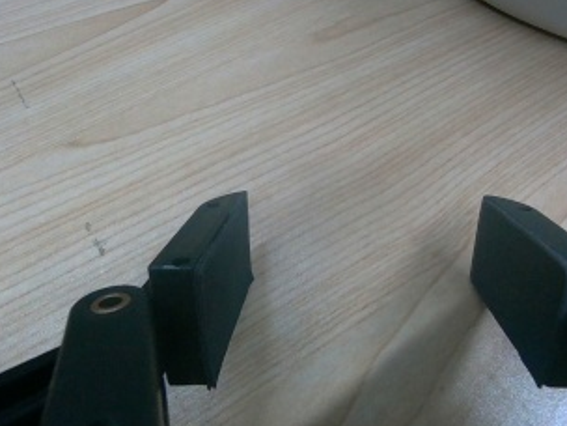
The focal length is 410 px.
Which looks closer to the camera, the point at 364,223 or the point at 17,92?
the point at 364,223

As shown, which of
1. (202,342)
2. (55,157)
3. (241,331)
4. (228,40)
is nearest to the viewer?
(202,342)

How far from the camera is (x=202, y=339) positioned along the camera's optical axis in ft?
0.226

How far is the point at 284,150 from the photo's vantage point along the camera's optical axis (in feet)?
0.421

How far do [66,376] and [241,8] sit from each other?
14.9 cm

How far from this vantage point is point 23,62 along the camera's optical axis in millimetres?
153

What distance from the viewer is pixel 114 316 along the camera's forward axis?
0.063 m

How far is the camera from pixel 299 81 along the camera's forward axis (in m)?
0.142

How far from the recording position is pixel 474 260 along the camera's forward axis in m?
0.098

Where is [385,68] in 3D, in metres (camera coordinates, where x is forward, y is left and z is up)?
(0.143, -0.037, 0.052)

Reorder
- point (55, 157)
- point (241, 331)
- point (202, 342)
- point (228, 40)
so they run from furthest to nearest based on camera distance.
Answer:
point (228, 40) → point (55, 157) → point (241, 331) → point (202, 342)

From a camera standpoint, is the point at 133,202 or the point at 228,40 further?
the point at 228,40

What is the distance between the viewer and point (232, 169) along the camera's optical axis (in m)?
0.126

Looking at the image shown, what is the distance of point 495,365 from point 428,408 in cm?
2.0

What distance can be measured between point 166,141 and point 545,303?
0.370 feet

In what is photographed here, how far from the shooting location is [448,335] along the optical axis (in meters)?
0.099

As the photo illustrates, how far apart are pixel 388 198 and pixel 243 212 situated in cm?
4.9

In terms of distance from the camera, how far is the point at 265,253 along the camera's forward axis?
113 mm

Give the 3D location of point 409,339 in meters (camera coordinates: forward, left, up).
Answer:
(0.099, -0.032, -0.032)

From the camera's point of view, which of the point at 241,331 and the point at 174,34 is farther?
the point at 174,34

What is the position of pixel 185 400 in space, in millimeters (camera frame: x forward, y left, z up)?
(97, 22, -44)

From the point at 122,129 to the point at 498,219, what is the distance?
11.5cm

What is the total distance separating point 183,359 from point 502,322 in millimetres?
62
